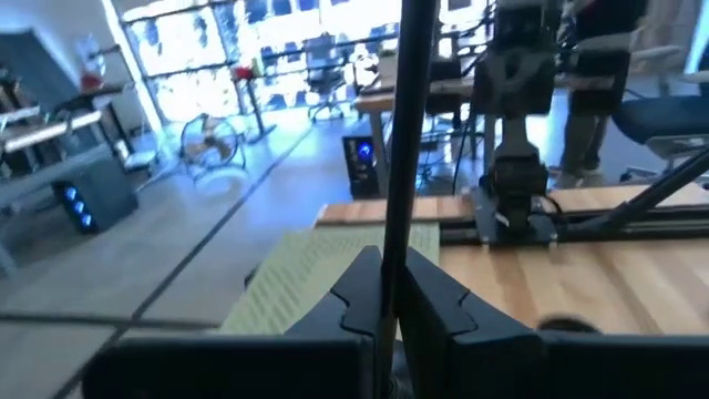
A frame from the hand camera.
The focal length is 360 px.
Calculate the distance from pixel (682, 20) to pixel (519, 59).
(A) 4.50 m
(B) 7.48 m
(A)
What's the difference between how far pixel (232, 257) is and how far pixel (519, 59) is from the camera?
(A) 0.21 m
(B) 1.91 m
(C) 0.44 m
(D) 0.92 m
(B)
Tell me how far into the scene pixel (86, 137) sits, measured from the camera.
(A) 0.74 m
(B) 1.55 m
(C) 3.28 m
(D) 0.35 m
(C)
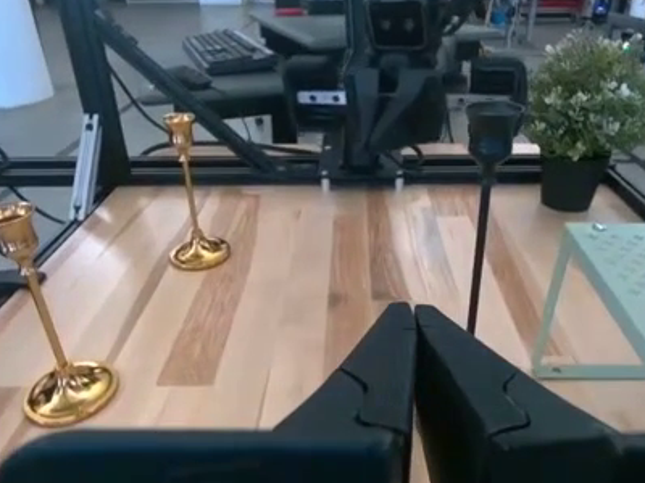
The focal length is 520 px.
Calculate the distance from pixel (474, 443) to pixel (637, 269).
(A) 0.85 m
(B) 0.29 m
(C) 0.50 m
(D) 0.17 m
(B)
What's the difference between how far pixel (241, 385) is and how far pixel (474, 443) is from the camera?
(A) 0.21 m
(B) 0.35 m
(B)
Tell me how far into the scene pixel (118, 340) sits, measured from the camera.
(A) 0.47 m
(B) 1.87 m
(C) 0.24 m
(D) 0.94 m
(A)
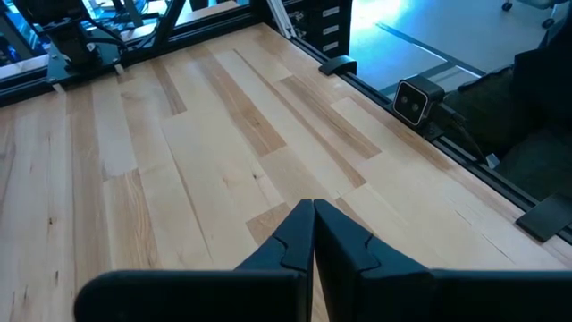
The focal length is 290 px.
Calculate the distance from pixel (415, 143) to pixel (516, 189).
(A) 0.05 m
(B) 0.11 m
(B)
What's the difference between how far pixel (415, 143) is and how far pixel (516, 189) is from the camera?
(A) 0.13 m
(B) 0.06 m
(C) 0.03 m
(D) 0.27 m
(B)
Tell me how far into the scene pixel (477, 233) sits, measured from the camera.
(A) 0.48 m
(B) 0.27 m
(B)
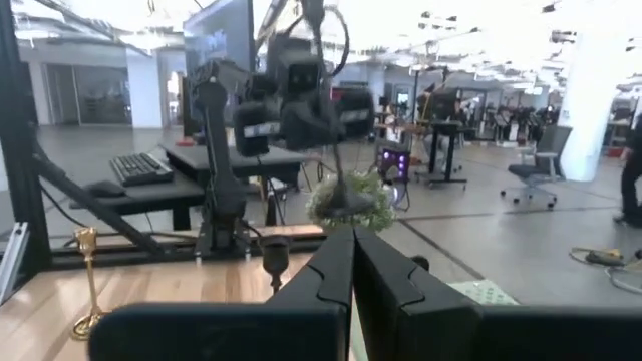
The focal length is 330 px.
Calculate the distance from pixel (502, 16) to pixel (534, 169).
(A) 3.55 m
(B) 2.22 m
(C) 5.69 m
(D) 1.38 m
(B)
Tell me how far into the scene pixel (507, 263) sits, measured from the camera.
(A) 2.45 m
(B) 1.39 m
(A)
